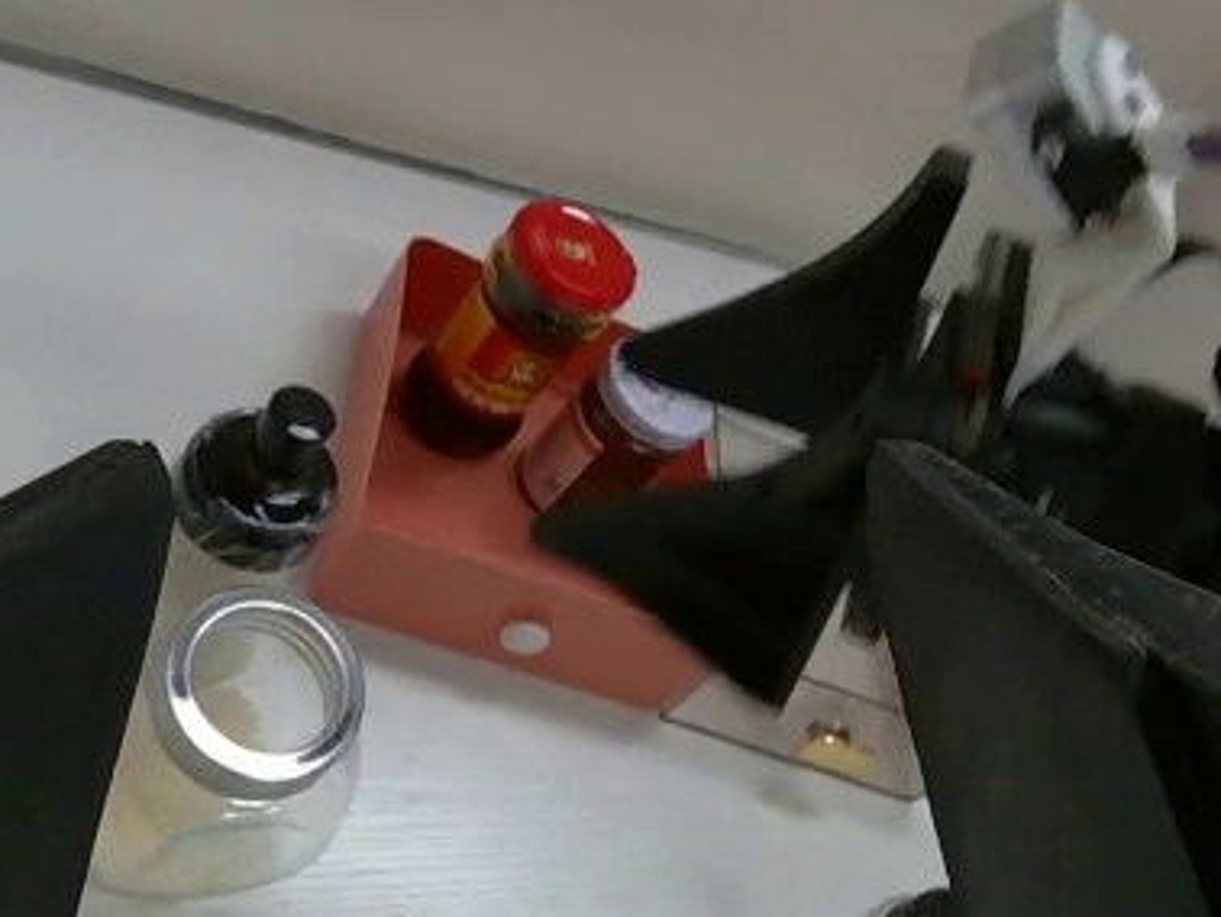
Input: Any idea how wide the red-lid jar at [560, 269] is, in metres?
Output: 0.055
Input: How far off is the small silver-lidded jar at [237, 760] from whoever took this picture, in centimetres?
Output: 38.1
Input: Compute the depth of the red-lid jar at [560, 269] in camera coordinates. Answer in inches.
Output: 22.3
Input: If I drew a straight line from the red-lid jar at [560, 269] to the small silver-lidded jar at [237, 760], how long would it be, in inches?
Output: 10.3
